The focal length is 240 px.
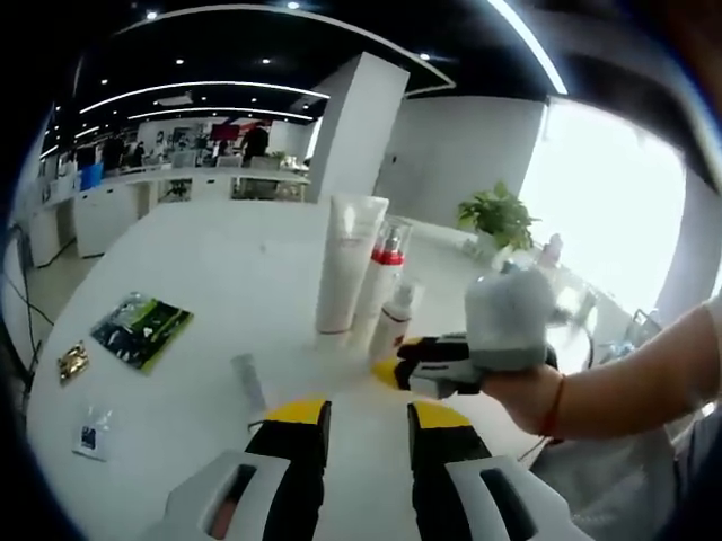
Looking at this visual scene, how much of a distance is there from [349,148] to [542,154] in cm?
211.1

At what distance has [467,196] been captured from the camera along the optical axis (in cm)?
233.1

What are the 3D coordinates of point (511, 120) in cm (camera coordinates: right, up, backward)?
(151.1, 184.5, -171.4)

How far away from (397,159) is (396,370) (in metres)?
3.404

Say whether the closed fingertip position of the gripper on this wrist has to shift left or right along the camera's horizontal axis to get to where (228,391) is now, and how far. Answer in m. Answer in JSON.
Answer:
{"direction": "left", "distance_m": 0.140}

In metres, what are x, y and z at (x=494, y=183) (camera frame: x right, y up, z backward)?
(1.297, 1.139, -2.063)

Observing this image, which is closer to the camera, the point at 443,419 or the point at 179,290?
the point at 443,419

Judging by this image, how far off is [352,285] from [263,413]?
0.517 feet

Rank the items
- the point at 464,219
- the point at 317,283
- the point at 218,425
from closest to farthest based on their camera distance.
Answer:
the point at 218,425
the point at 317,283
the point at 464,219

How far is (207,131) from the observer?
290.6 cm

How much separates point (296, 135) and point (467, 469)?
5.363 meters

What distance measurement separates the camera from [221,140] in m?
3.034

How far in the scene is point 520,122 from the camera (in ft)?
5.402

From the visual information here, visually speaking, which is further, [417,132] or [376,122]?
[417,132]

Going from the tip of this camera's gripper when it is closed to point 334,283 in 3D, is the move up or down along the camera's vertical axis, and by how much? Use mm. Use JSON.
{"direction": "up", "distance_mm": 59}

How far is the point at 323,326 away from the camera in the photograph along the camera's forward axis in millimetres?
265

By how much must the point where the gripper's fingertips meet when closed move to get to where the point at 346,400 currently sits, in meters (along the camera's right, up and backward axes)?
(-0.022, -0.064, -0.107)

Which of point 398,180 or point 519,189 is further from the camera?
point 398,180

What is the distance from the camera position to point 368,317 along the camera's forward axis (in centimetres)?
29.4

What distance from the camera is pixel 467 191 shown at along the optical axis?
7.600 feet

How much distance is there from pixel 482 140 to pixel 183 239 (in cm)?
280.8

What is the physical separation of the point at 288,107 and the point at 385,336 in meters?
5.309

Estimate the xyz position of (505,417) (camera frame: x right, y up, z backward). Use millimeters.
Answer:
(179, -166, -246)

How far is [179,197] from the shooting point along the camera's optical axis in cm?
256.5

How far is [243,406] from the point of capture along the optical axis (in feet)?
0.610

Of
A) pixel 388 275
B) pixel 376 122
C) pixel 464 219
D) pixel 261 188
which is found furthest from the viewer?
pixel 261 188

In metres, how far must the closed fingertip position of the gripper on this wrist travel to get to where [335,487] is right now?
0.115
